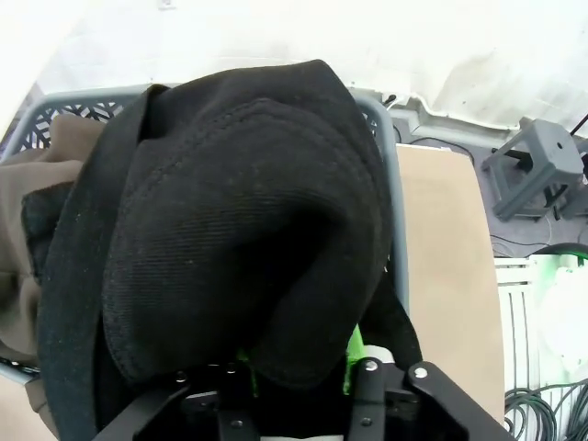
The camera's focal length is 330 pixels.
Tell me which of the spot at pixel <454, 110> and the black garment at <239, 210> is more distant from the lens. the spot at pixel <454, 110>
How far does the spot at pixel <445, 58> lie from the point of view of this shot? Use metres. approx. 1.203 m
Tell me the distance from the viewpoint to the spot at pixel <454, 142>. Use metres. approx. 1.526 m
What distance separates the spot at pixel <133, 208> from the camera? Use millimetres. approx. 78 mm
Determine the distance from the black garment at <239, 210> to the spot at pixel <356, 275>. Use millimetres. approx. 34 mm
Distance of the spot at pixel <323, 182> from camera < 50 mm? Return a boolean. false
